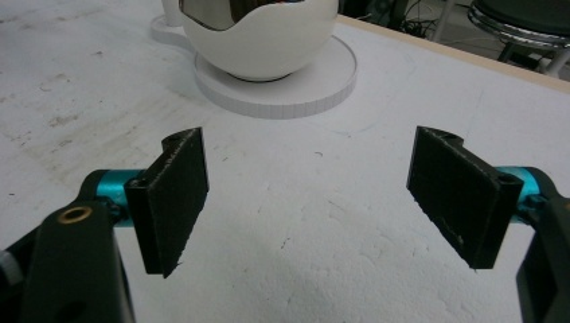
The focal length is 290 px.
Is the bowl at x=260, y=32 in excess of 3 inches from the lens?
A. No
B. Yes
=> B. Yes
Determine whether the spot at x=100, y=144 is positioned farther from the camera than the spot at x=135, y=214.
A. No
B. Yes
=> B. Yes
please estimate depth for the spot at x=249, y=53
A. 18.6 inches
B. 3.9 inches
C. 8.5 inches
D. 40.6 inches
=> C. 8.5 inches
Given the spot at x=340, y=259 and the spot at x=57, y=151, return the one closer to the camera.
A. the spot at x=57, y=151
B. the spot at x=340, y=259
=> B. the spot at x=340, y=259
The spot at x=366, y=269 is it farther from camera than the spot at x=437, y=182?
A. No
B. Yes
=> B. Yes
Work out how far the bowl at x=260, y=32 is from the spot at x=100, y=144.
A. 12.6 inches
B. 5.8 inches
C. 2.7 inches
D. 27.1 inches
=> B. 5.8 inches
Checking: how far is the spot at x=249, y=53 from the spot at x=340, y=259?
A. 10.6 inches
B. 6.2 inches
=> B. 6.2 inches
Now find how far the spot at x=57, y=151 is from the spot at x=135, y=214.
A. 4.0 inches
B. 2.1 inches
C. 7.7 inches
D. 14.8 inches
=> C. 7.7 inches
